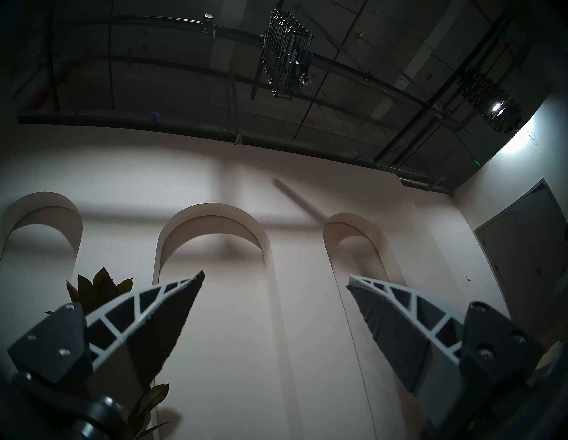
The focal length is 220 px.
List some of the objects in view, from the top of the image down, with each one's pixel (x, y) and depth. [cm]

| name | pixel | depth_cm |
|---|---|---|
| black metal ceiling light | [286, 57] | 90.7 |
| green leafy plant | [91, 296] | 79.7 |

